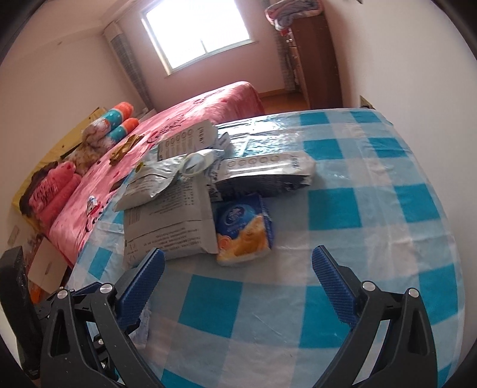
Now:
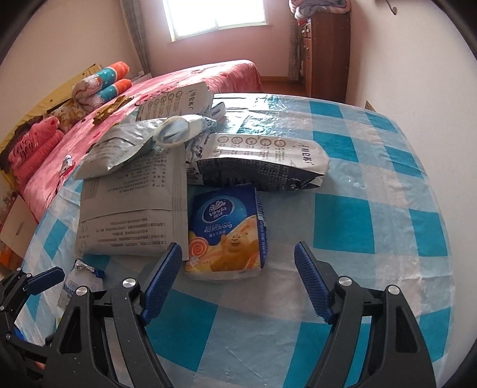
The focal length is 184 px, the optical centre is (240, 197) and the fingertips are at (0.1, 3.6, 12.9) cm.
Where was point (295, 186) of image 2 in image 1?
[290, 188]
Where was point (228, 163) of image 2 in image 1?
[238, 181]
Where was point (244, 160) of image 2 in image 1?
[248, 176]
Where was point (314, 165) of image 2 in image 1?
[301, 169]
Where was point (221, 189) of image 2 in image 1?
[235, 200]
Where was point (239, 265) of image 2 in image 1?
[254, 248]
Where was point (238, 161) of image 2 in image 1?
[245, 178]
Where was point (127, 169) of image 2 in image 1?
[163, 196]
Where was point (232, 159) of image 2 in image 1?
[240, 177]
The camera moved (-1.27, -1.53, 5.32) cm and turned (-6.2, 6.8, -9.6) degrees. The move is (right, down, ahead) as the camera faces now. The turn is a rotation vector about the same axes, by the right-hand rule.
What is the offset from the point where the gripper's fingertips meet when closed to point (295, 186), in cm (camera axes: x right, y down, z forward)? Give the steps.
Same point in image 1: (290, 188)
Lens distortion: small
Without the rotation = (290, 188) rotated by (6.2, -6.8, 9.6) degrees = (270, 175)
Shift in x = 270 - 295 = -25 px
Pixels from centre = 270 - 240 = 30 px
Depth = (focal length * move right - pixels from centre * move ahead) / shift = (184 * (-1.27) - 30 * 5.32) / (-25) = (-233.68 - 159.6) / (-25) = -393.28 / (-25) = 15.7 cm
Right of the camera ≈ 4.9 cm
Down from the camera ≈ -0.9 cm
Offset = (right, down, depth) - fingertips = (4.9, -0.9, 15.7) - (0.1, 3.6, 12.9) = (4.8, -4.5, 2.8) cm
Is that point where the fingertips would close? no
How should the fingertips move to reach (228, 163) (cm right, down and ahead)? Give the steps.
Same point in image 1: (238, 181)
Lens distortion: small
Without the rotation = (238, 181) rotated by (6.2, -6.8, 9.6) degrees = (220, 159)
Shift in x = 220 - 228 = -8 px, too small to triangulate
Depth ≈ 15.1 cm
Right of the camera = (x - centre x) * depth / focal length = (228 - 240) * 15.1 / 184 = -1.0 cm
Down from the camera = (y - centre y) * depth / focal length = (163 - 197) * 15.1 / 184 = -2.8 cm
Offset = (right, down, depth) - fingertips = (-1.0, -2.8, 15.1) - (0.1, 3.6, 12.9) = (-1.1, -6.4, 2.2) cm
Is that point where the fingertips would close? no
